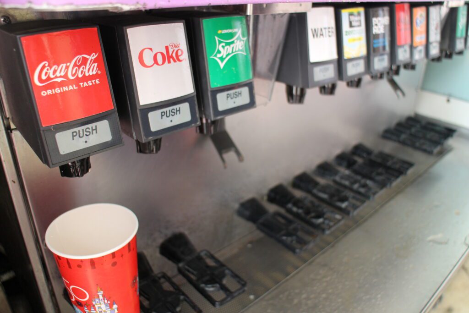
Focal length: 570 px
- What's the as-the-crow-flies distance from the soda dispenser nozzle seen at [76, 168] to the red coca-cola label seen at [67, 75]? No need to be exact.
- ~122 mm
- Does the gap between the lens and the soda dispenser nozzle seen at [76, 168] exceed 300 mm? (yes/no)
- yes
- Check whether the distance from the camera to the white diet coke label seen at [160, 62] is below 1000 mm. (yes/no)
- yes
